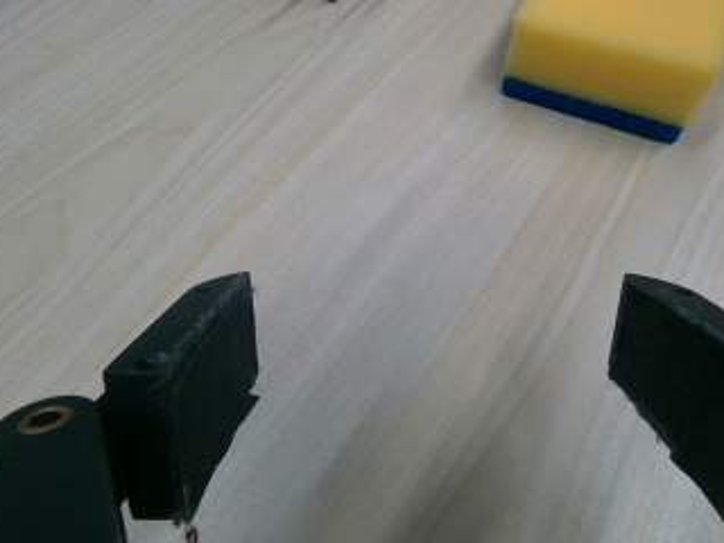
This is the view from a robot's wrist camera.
Point to the sponge. Answer in JSON.

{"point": [623, 59]}

So is the spot at pixel (x=544, y=419) further from the camera than 0.1 meters, would you say? Answer in JSON.

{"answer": true}

what's the real distance the spot at pixel (x=464, y=130) to the spot at pixel (x=207, y=394)
Give it in meters. Answer in JSON.

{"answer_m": 0.148}

